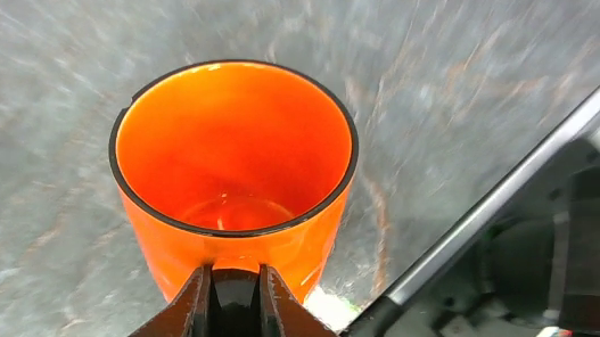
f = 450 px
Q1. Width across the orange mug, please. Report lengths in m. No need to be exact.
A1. Approx. 0.08 metres.

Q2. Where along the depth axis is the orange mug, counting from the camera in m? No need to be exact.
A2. Approx. 0.21 metres.

